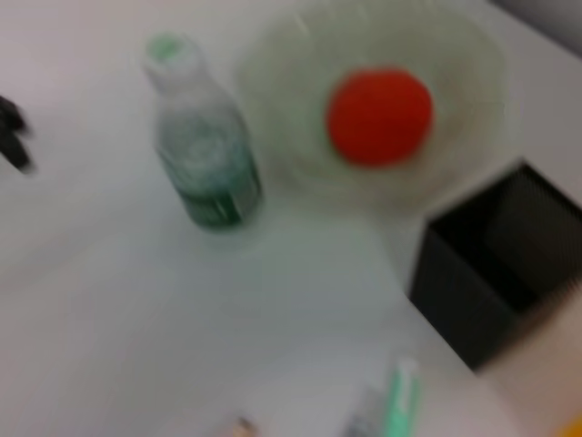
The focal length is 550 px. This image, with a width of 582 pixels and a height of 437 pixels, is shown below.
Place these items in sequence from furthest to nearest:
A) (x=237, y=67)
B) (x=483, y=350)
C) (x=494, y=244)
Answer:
(x=237, y=67) → (x=494, y=244) → (x=483, y=350)

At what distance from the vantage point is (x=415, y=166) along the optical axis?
44.6 cm

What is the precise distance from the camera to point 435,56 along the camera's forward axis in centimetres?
48.6

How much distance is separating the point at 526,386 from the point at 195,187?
24.5cm

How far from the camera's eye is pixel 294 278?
1.328ft

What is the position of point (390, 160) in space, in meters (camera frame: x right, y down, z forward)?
(0.074, -0.047, 0.434)

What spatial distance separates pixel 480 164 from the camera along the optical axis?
0.45m

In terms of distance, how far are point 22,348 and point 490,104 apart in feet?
1.32

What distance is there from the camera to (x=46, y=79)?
559 millimetres

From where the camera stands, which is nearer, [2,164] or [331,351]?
[331,351]

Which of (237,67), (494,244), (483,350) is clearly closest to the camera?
(483,350)

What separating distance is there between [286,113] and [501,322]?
273 mm

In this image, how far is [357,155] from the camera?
432 millimetres

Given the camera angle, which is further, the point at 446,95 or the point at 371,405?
the point at 446,95

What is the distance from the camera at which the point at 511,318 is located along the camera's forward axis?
27.2 cm

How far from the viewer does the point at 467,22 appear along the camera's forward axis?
1.557 ft

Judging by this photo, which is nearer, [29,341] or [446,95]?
[29,341]

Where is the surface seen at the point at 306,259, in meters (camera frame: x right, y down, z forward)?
(0.007, 0.029, 0.413)

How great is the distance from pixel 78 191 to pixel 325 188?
208 mm

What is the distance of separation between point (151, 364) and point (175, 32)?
0.36 m

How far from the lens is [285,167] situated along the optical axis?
46.2 cm

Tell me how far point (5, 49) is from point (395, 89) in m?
0.43

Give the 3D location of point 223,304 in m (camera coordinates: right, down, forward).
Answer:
(-0.053, 0.061, 0.398)
